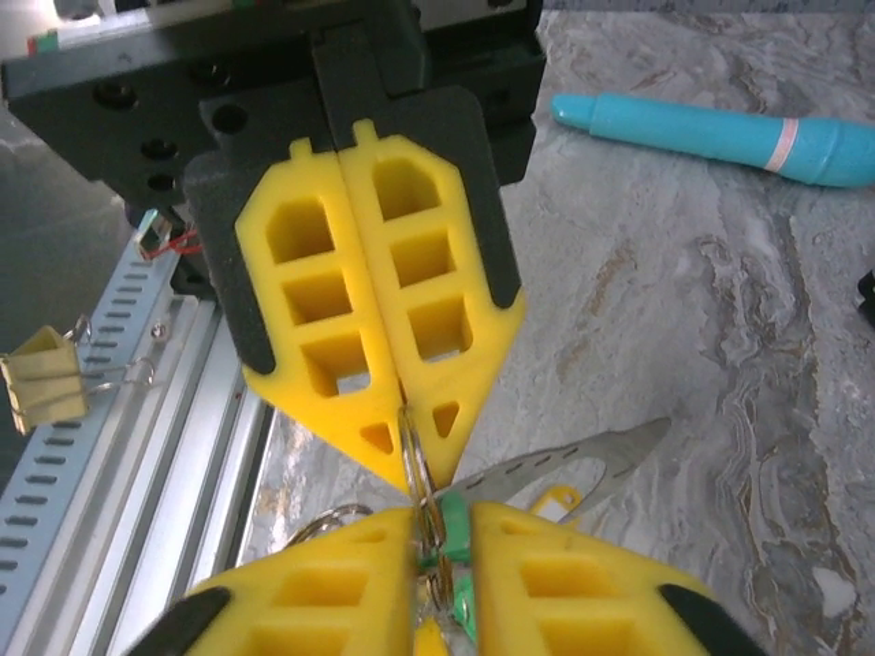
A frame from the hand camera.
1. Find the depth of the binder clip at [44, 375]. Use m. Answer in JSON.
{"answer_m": 0.279}
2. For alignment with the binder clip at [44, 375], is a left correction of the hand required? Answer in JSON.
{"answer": true}
